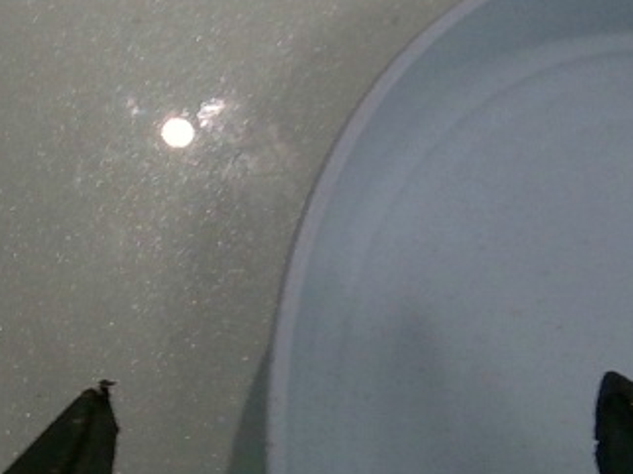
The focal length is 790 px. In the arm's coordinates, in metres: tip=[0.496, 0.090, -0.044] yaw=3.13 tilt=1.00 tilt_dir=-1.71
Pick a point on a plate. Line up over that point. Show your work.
Plate: pixel (576, 323)
Where the gripper would land: (313, 394)
Error right in the image ≈ 0.054 m
Error up in the image ≈ 0.020 m
Image right, in the arm's axes = (cos(yaw), sin(yaw)) = (cos(3.13), sin(3.13)) = (-1.000, 0.012)
Image up, in the arm's axes = (-sin(yaw), cos(yaw)) = (-0.012, -1.000)
Move = error right × image right + error up × image up = 0.054 × (-1.000, 0.012) + 0.020 × (-0.012, -1.000) = (-0.054, -0.019) m
Goal = tip + move = (0.496, 0.090) + (-0.054, -0.019) = (0.442, 0.071) m
Distance to move = √((-0.054)² + (-0.019)²) = 0.057 m
Lined up before the move (within 0.02 m)? 0.057 ≥ 0.02, so no
